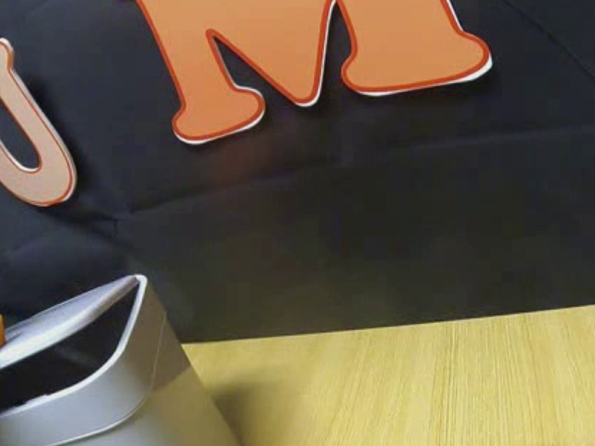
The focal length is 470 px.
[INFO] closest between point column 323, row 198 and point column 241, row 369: point column 323, row 198
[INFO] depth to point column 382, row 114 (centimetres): 46.5
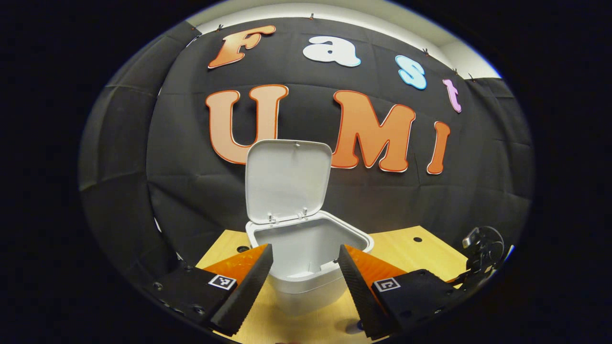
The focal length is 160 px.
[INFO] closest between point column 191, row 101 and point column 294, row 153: point column 294, row 153
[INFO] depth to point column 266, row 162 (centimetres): 29.7
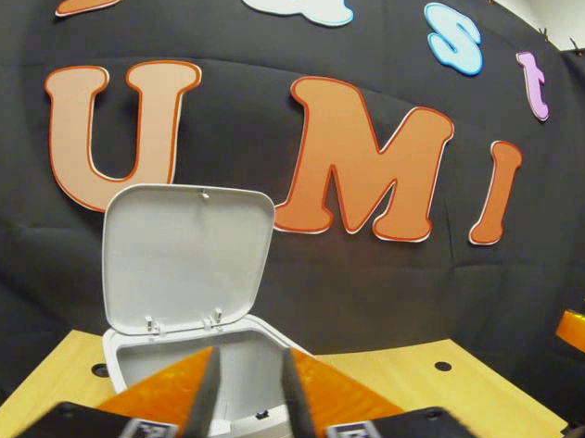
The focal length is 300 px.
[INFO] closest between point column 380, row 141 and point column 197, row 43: point column 197, row 43
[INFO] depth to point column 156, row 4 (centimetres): 38.4
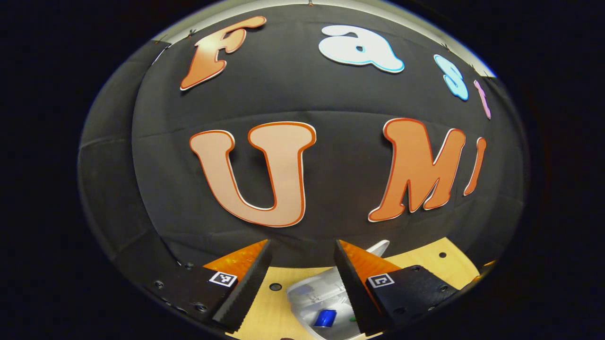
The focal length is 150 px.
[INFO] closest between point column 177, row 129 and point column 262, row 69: point column 262, row 69
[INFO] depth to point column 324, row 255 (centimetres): 46.9
